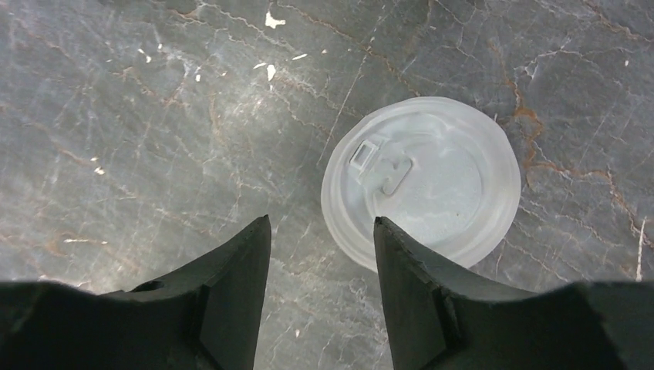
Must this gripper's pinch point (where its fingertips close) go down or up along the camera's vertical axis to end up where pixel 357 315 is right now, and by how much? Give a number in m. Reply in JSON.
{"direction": "down", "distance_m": 0.062}

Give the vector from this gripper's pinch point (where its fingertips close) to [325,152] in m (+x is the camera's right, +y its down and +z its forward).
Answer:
(0.001, -0.035, 0.033)

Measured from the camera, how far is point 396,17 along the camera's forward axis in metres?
0.16

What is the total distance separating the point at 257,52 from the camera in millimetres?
176

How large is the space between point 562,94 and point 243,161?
16.6 cm

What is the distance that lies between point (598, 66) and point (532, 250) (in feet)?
0.31

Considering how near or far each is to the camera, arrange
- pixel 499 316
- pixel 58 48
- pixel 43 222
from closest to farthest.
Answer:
pixel 499 316, pixel 58 48, pixel 43 222

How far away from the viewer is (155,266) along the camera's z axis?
219mm

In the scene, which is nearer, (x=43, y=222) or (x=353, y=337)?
(x=353, y=337)

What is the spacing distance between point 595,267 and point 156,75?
259 millimetres

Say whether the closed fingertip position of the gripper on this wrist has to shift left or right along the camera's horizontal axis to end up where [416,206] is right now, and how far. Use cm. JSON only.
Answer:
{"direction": "right", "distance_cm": 5.1}

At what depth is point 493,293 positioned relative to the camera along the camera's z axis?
6.5 centimetres

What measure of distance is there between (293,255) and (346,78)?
0.346ft

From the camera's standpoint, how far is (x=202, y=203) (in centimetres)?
20.2

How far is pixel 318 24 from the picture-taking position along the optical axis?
0.549 ft

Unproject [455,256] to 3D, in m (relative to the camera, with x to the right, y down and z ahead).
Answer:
(0.071, 0.039, 0.182)

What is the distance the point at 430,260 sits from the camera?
0.09 metres

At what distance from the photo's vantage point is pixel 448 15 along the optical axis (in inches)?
6.17

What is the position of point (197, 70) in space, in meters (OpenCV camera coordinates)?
(-0.071, -0.064, 0.184)

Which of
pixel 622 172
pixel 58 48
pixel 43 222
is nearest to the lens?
pixel 622 172

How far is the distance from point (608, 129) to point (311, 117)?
14.4 cm

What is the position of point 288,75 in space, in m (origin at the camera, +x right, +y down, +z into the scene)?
(-0.020, -0.058, 0.176)

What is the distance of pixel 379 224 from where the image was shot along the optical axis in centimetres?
13.1

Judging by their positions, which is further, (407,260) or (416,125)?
(416,125)

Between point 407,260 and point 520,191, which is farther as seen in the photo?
point 520,191

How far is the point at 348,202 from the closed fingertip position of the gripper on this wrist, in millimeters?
40

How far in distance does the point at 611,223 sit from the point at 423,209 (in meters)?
0.09
